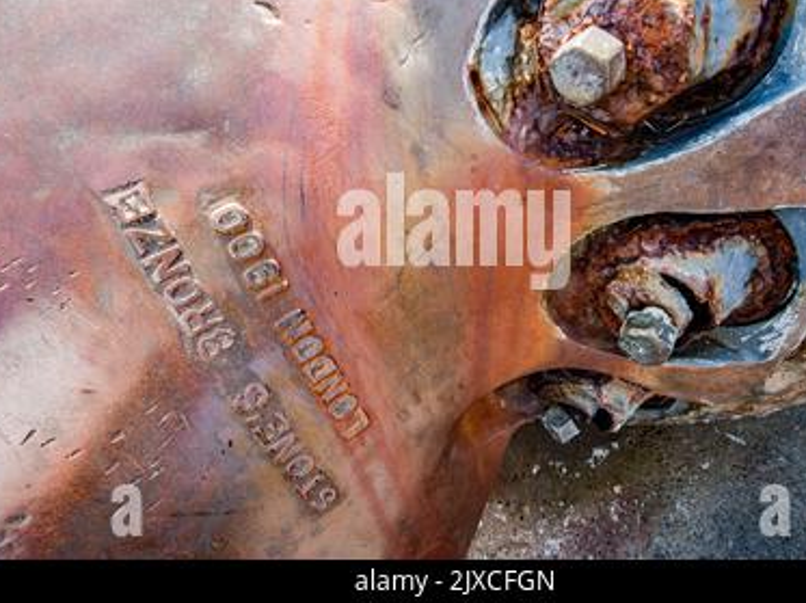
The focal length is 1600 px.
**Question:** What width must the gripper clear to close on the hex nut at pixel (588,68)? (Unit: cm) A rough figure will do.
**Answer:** 5

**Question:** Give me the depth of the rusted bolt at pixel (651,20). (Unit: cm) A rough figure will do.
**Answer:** 98

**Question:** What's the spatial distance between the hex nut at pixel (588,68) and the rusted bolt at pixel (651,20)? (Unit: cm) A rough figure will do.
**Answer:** 5

